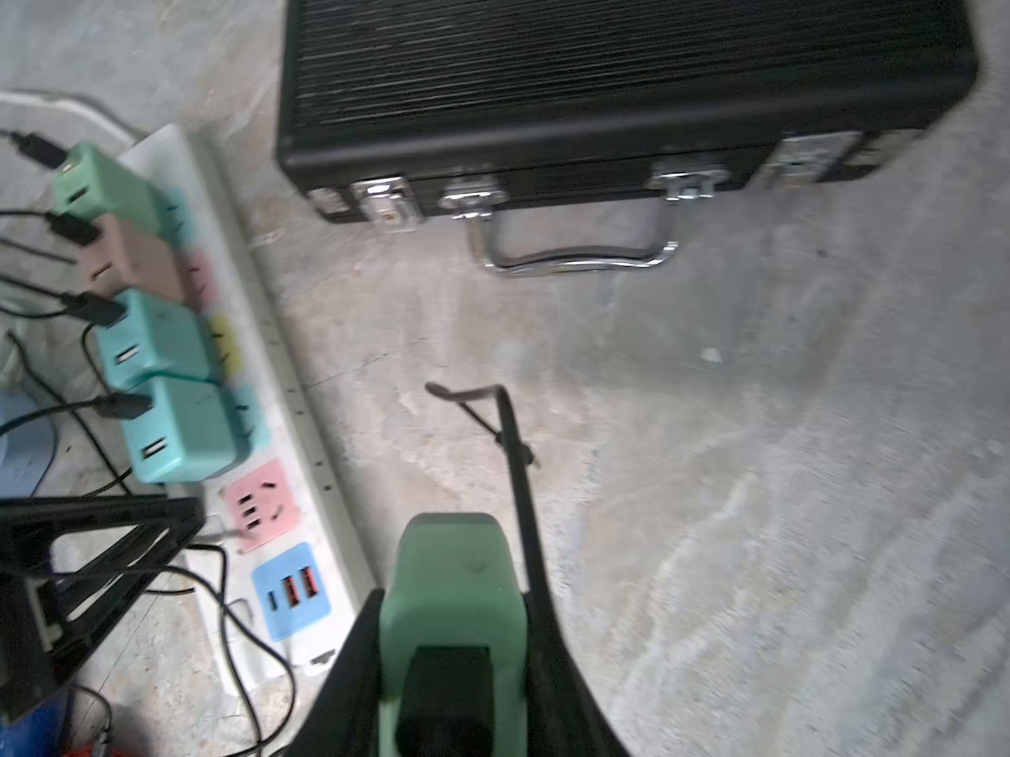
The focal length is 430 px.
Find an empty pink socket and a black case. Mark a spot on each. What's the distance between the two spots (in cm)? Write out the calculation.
Empty pink socket: pixel (259, 502), depth ≈ 21.5 cm
Black case: pixel (618, 85), depth ≈ 18.6 cm
Difference across the image ≈ 24.6 cm
Depth difference = 21.5 - 18.6 = 2.9 cm
Total distance = √(difference across the image² + depth difference²) = √(24.6² + 2.9²) = 24.8 cm
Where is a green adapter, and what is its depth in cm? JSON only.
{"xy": [450, 564], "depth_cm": 8.3}
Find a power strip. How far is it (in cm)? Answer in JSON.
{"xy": [259, 315], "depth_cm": 24.2}
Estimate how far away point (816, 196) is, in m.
0.23
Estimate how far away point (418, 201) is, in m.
0.23
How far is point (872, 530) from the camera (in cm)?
20.0
